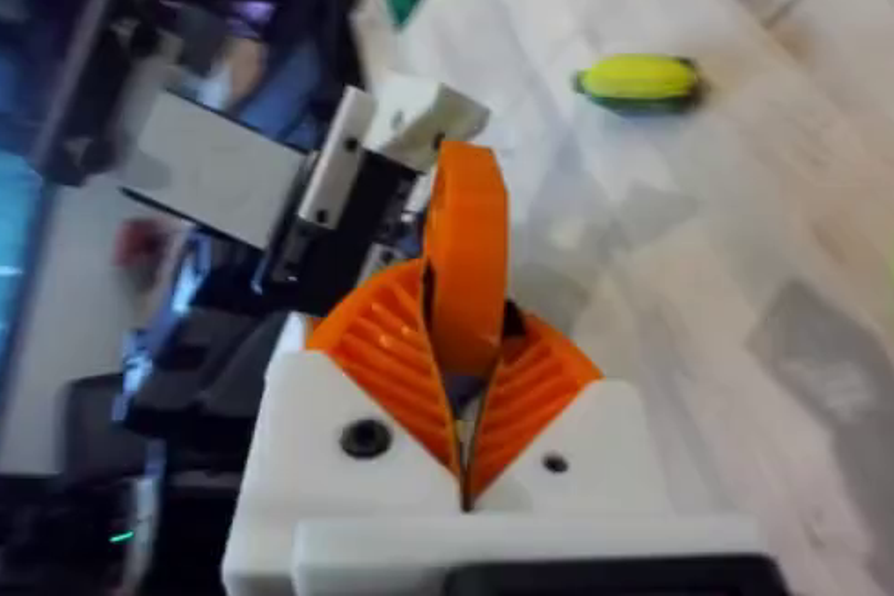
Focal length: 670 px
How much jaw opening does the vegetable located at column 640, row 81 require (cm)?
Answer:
3.7 centimeters
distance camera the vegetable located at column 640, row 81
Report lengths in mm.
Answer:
405 millimeters
